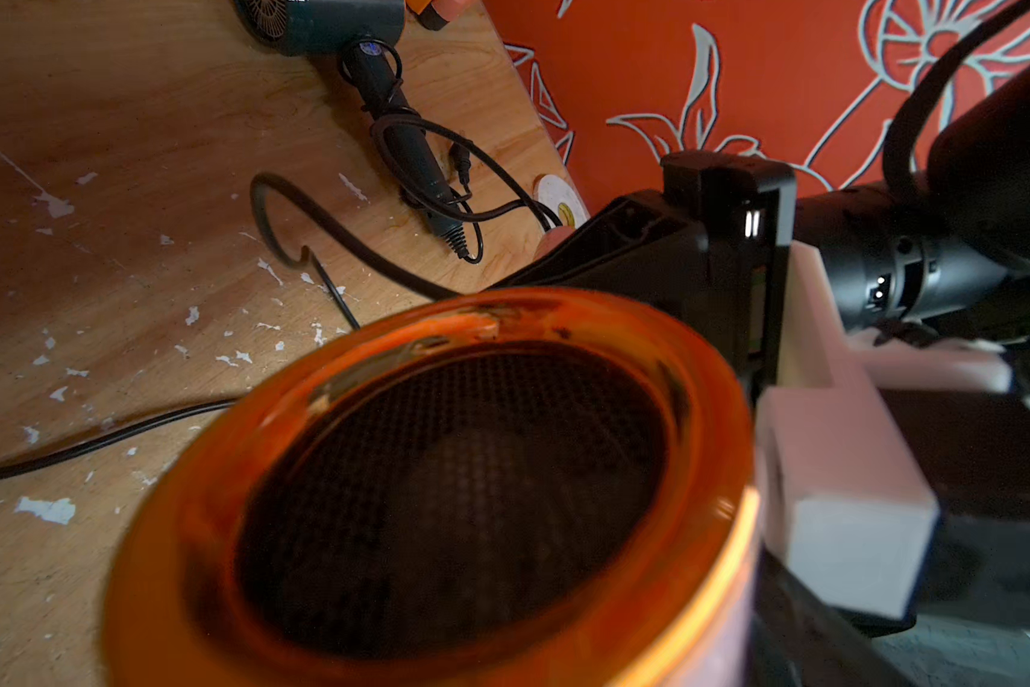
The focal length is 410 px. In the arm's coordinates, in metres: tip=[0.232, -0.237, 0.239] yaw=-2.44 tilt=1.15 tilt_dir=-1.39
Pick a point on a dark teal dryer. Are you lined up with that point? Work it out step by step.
Dark teal dryer: pixel (311, 1)
Going straight down, the gripper lands at: (235, 530)
Offset right in the picture ~ -0.053 m (measured in the arm's xy plane; from this camera angle, the point appears right of the landing spot)
Offset up in the picture ~ 0.322 m
Picture right, in the arm's axes = (cos(yaw), sin(yaw)) = (cos(-2.44), sin(-2.44)) = (-0.764, -0.645)
Picture up, in the arm's axes = (-sin(yaw), cos(yaw)) = (0.645, -0.764)
Move = offset right * picture right + offset up * picture up = -0.053 * (-0.764, -0.645) + 0.322 * (0.645, -0.764) = (0.248, -0.212) m
Goal = tip + move = (0.232, -0.237) + (0.248, -0.212) = (0.480, -0.449) m
Length of the move = sqrt(0.248**2 + (-0.212)**2) = 0.326 m
Lined up (within 0.02 m)? 0.326 >= 0.02, so no
